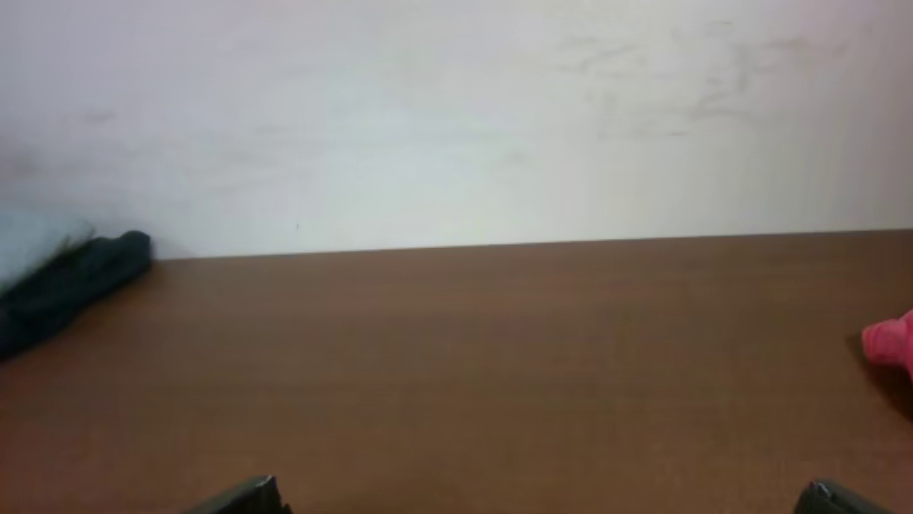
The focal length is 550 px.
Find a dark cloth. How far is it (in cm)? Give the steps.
Pixel: (43, 304)
Edge pixels: (52, 264), (82, 309)
Apparent span = √((82 - 52)² + (309 - 264)²) = 54 px
True span ≈ 5.4 cm
Depth = focal length × true span / apparent span = 550 × 5.4 / 54 = 55.0 cm
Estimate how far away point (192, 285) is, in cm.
60.1
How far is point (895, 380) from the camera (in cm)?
36.7
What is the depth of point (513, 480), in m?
0.320
